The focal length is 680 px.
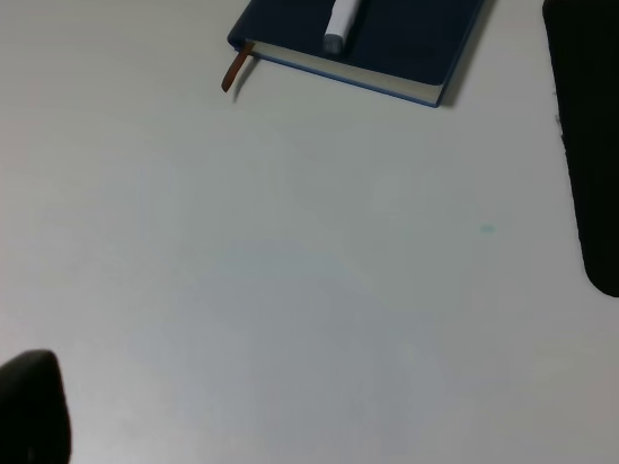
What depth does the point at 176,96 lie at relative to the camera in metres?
0.472

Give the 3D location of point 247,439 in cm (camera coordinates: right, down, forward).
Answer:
(-3.1, 10.4, 34.4)

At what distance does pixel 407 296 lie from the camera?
1.247 feet

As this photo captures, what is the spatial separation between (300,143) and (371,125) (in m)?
0.048

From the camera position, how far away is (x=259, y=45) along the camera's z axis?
1.556 ft

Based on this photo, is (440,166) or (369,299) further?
(440,166)

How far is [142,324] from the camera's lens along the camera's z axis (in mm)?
383

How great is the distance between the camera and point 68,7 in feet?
1.727

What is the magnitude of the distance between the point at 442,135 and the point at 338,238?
3.98 inches

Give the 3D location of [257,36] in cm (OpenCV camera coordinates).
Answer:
(-3.6, -13.5, 47.4)

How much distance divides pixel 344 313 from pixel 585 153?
183 millimetres

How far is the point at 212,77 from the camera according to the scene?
0.478m

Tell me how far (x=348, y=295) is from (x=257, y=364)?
2.48 inches

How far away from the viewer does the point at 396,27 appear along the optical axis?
1.532 feet

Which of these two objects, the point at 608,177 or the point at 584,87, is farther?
the point at 584,87

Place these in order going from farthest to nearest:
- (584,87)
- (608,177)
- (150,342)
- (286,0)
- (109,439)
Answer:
(286,0) > (584,87) > (608,177) > (150,342) > (109,439)

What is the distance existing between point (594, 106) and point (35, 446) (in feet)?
1.394

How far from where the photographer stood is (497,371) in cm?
35.5

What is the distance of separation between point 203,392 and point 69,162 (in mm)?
185

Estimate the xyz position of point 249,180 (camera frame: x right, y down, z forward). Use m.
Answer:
(-0.038, -0.032, 0.430)

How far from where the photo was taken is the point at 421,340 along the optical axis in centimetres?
36.6

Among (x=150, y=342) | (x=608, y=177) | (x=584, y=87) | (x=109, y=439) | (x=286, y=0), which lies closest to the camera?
(x=109, y=439)
